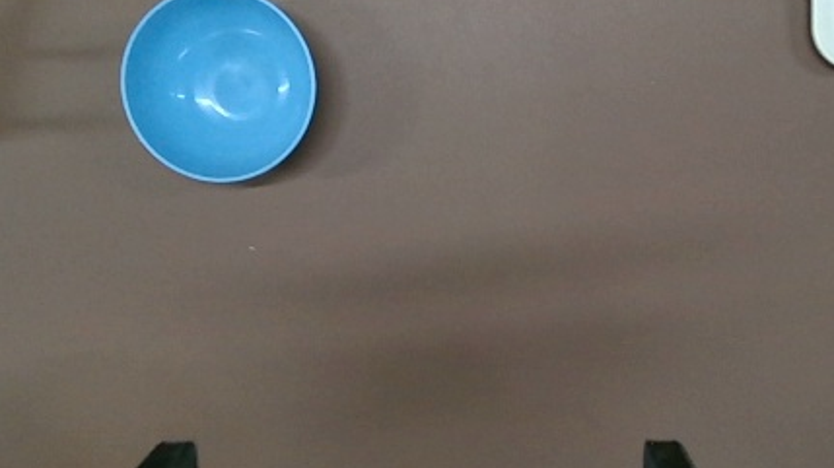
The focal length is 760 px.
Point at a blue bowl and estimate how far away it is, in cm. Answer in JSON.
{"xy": [216, 78], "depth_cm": 54.9}
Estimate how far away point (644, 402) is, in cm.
58.2
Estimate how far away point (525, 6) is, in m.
0.555
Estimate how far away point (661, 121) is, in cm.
56.3
